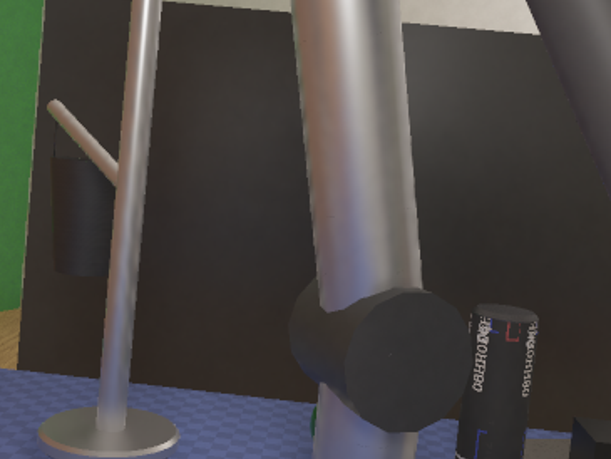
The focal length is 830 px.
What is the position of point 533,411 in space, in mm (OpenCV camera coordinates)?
(307, 245, 1136)

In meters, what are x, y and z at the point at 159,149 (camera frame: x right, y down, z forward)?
(-0.198, -0.109, 1.125)

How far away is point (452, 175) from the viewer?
1.112 metres

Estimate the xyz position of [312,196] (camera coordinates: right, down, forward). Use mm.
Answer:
(4, -19, 475)

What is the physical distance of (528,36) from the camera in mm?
1091

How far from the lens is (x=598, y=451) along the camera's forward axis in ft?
2.143

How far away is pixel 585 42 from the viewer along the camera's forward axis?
349 millimetres

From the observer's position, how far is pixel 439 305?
45.9cm

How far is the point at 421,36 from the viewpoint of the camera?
109.7 cm

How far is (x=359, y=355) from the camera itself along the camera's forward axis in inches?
17.52

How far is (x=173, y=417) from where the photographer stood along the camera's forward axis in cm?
73.4

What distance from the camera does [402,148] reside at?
1.503 feet
